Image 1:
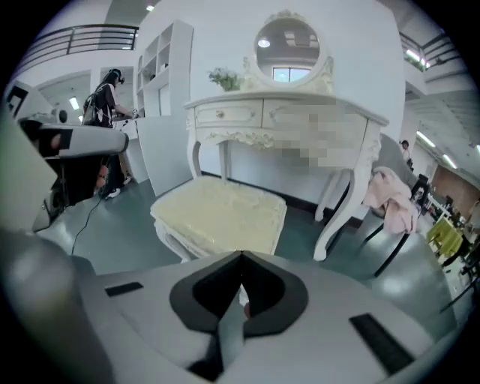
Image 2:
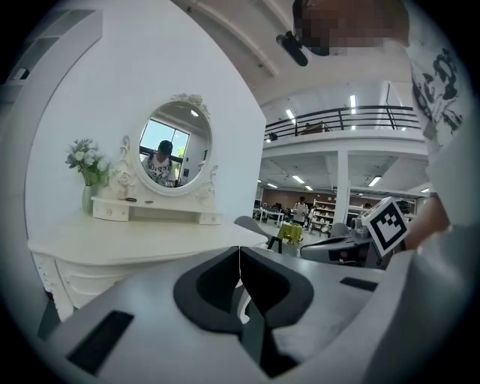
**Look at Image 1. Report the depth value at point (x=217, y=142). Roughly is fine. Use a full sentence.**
The estimated depth of point (x=217, y=142) from the camera is 57 cm.

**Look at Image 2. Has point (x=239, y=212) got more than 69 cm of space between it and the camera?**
yes

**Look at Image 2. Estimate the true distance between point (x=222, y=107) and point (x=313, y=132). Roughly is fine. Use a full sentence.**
distance from point (x=222, y=107) to point (x=313, y=132) is roughly 277 cm

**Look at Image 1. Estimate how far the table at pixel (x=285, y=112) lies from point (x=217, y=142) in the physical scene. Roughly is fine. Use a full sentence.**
The 3D distance between point (x=217, y=142) and the table at pixel (x=285, y=112) comes to 36 cm.

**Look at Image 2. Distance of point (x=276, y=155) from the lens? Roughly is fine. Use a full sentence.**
Judging by eye, point (x=276, y=155) is 297 cm from the camera.

